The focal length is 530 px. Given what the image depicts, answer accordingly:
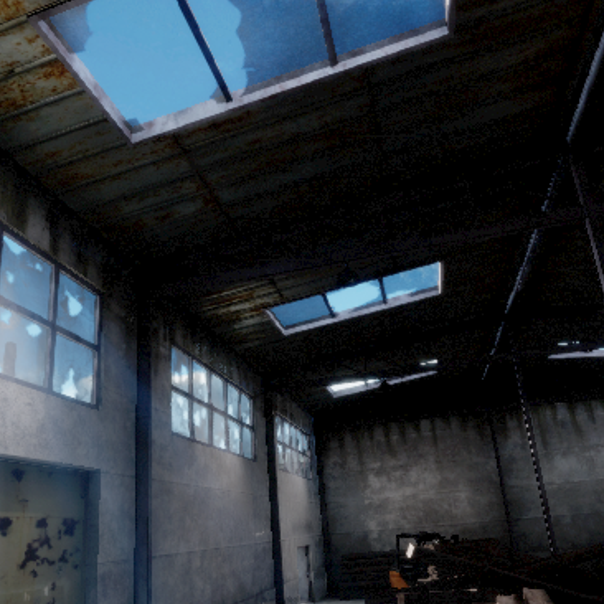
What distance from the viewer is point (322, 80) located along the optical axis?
734 centimetres

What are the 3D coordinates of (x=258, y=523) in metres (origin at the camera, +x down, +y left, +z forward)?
(6.42, 1.27, 14.41)

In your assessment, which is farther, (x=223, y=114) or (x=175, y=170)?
(x=175, y=170)

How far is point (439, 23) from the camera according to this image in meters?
7.17

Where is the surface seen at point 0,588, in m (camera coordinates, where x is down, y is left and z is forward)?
(3.41, 3.58, 5.86)

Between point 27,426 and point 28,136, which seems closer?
point 27,426

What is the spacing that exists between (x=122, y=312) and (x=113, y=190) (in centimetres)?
219

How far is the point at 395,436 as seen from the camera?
77.6 ft

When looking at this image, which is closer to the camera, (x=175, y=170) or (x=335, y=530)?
(x=175, y=170)

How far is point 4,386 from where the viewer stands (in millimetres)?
6402

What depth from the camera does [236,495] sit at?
1321 cm

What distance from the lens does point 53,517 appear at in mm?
6973

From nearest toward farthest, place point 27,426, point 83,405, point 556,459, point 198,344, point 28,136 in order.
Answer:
point 27,426 → point 28,136 → point 83,405 → point 198,344 → point 556,459

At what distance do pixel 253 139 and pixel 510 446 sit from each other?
19387mm

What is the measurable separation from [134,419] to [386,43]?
22.8ft

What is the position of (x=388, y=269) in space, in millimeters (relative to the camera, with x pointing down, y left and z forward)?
(-659, -2012, 12507)

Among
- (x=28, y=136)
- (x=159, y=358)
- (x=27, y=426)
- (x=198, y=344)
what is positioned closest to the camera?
(x=27, y=426)

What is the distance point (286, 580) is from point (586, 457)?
45.6 ft

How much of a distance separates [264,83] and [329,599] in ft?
63.3

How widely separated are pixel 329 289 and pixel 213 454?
4834mm

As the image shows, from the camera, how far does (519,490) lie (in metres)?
21.6

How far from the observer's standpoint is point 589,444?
2167 cm

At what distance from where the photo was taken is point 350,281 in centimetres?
954
